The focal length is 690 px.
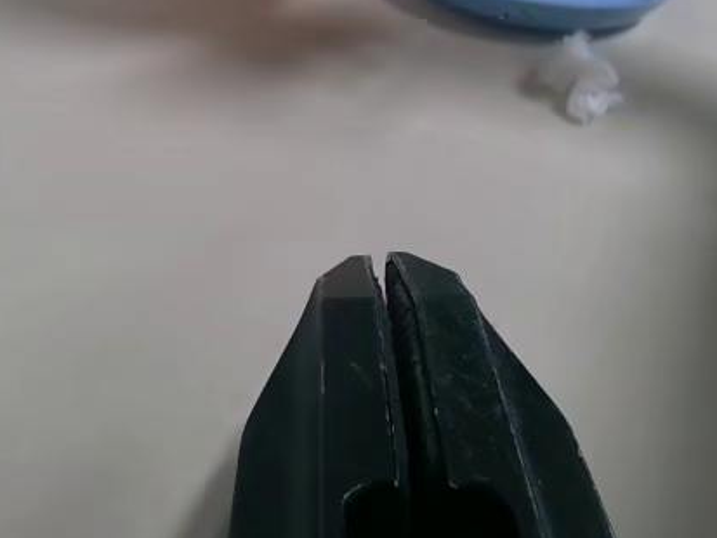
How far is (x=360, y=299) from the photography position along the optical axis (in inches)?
3.06

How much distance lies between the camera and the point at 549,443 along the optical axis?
0.07 meters

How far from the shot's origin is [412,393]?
68 millimetres

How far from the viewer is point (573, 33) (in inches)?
16.09

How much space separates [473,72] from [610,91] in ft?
0.23

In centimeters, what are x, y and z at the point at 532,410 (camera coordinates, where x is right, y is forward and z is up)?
(1.7, 6.9, -1.4)

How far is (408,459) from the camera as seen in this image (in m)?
0.07

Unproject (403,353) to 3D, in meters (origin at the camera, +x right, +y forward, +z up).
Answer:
(0.005, 0.073, -0.009)

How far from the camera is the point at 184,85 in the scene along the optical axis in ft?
1.07

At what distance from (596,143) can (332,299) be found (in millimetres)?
279

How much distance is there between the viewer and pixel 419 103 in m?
0.34

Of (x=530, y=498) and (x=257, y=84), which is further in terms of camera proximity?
(x=257, y=84)

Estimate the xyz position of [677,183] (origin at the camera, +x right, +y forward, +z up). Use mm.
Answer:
(141, 308, 39)

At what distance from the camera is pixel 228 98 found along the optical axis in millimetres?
321

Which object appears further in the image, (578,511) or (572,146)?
(572,146)

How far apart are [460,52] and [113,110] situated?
0.623 feet

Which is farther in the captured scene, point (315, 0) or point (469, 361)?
point (315, 0)

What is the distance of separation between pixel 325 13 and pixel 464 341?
1.197 ft

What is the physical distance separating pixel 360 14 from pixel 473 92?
0.332ft

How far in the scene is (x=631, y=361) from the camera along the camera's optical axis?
0.23 metres
